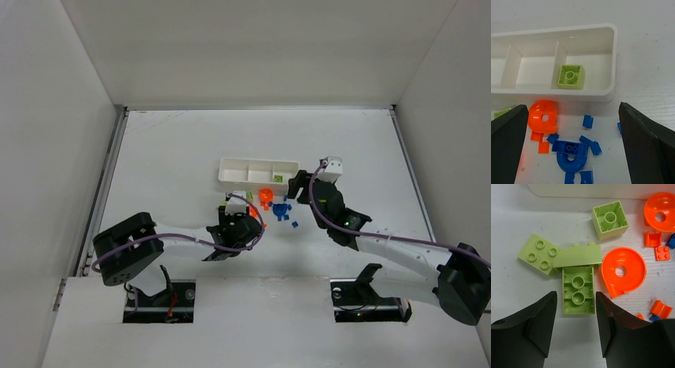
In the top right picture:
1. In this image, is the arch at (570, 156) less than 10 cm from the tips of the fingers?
no
